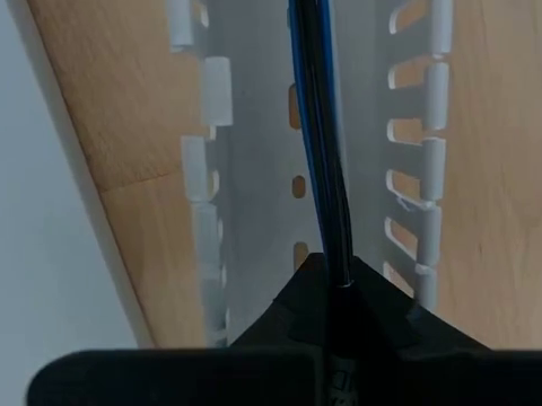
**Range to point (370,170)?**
11.9cm.

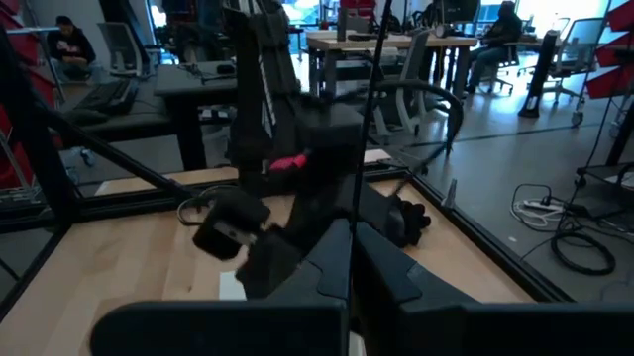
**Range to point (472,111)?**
416.7cm.

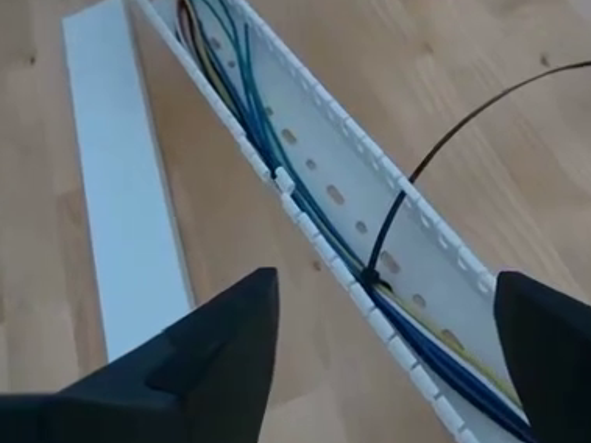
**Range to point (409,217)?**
27.2cm.

